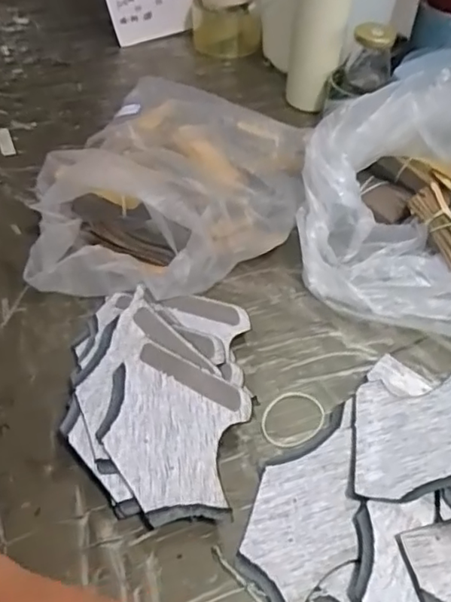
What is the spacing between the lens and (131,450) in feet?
1.367

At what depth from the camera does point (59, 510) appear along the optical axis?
404 millimetres

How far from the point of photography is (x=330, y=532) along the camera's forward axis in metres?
0.393

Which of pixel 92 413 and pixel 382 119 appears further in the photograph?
pixel 382 119

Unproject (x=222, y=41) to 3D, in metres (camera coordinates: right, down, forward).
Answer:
(-0.003, -0.390, 0.863)

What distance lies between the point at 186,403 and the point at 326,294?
176mm

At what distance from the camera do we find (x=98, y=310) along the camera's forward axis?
523mm

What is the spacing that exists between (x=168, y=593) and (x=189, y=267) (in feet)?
0.838

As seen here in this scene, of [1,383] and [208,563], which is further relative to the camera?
[1,383]

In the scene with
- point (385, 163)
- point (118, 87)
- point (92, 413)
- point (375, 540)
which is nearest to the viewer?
point (375, 540)

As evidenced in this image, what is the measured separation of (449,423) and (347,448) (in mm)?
84

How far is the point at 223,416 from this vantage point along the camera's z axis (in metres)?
0.431

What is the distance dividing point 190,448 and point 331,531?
4.43 inches

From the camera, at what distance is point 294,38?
2.465 ft

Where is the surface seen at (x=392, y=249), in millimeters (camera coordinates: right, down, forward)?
(163, -51, 554)

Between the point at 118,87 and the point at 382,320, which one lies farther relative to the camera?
the point at 118,87

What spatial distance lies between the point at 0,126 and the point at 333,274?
445mm

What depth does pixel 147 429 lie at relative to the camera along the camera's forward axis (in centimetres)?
42.6

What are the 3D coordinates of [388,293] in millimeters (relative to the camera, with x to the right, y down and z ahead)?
(150, -7, 525)

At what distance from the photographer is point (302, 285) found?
550mm

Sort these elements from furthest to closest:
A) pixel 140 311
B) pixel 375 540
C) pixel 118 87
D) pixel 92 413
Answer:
pixel 118 87
pixel 140 311
pixel 92 413
pixel 375 540

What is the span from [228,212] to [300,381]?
0.557 ft

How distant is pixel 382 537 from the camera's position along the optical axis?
1.257 feet
